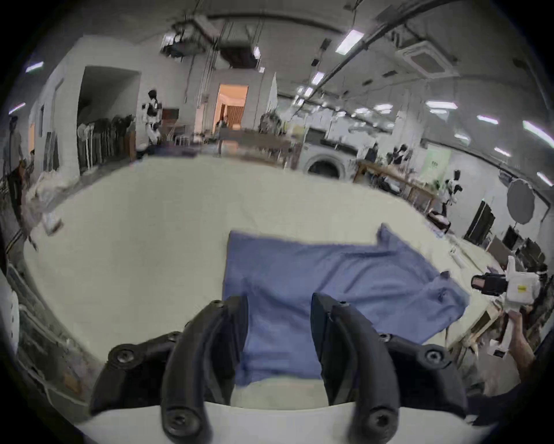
What is the true 3D distance from the spot at 182,275 to the spot at 349,174?
=> About 176.3 centimetres.
Could you tell me how far apart the spot at 226,87 and the spot at 201,195 really are?
=> About 678.1 centimetres.
Pick the nearer of the spot at 226,87 and the spot at 182,275.
=> The spot at 182,275.
Tell me the distance between the camera and the spot at 135,269.
=> About 22.1 centimetres.
Camera distance of the spot at 201,195?
=> About 49.3 centimetres.
For this image, determine the depth of the spot at 200,109.
=> About 463.6 centimetres.
How much farther than the spot at 350,193 is the spot at 349,174 from the camera?
=> About 68.9 centimetres.
